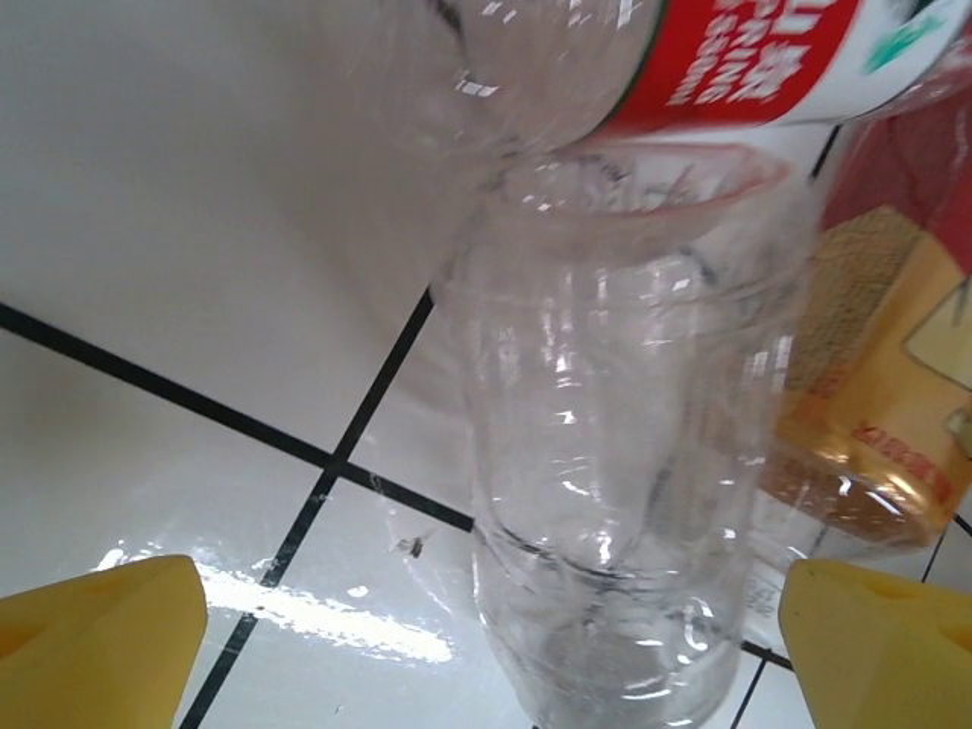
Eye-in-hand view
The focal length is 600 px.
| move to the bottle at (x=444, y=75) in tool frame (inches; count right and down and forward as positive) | (0, -3, 3) |
